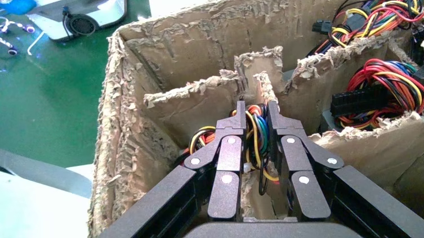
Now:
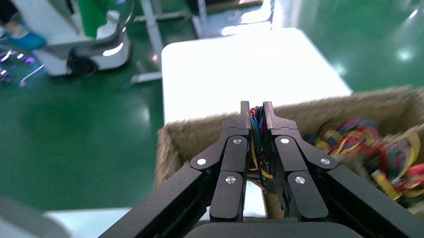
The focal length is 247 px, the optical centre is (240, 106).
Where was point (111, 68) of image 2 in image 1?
[111, 23]
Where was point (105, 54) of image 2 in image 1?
[100, 9]
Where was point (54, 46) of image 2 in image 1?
[46, 6]
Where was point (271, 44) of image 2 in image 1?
out of view
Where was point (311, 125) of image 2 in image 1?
[323, 8]
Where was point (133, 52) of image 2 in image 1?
[129, 2]
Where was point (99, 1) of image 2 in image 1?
out of view
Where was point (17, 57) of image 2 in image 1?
[17, 26]
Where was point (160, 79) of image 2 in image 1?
hidden
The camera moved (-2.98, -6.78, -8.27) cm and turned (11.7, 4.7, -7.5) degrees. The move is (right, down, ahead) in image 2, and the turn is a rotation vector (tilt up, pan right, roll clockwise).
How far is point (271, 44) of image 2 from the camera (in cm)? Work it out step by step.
Same point in image 1: out of view, so can't triangulate
Depth by eye ≈ 96.3 cm
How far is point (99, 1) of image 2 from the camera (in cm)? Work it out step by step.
Same point in image 1: out of view, so can't triangulate
Depth by eye ≈ 124.4 cm
